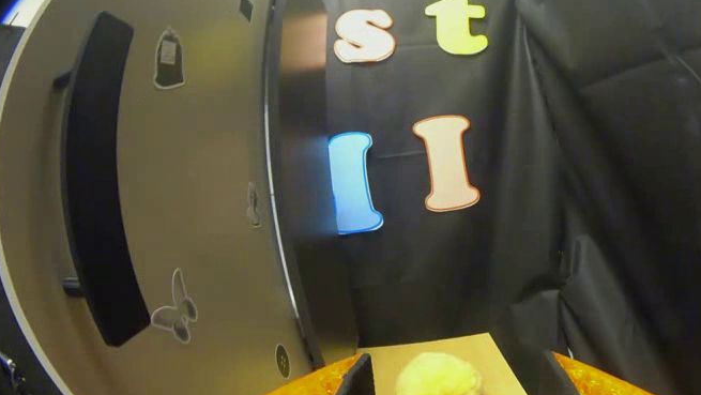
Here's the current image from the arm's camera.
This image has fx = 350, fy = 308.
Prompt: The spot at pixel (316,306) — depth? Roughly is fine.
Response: ~44 centimeters

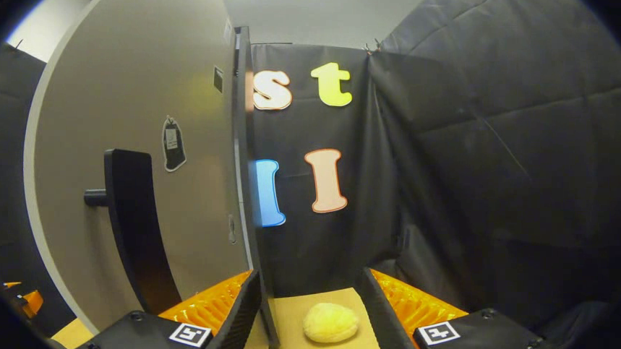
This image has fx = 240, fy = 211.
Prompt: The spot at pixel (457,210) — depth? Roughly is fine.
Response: ~66 centimeters

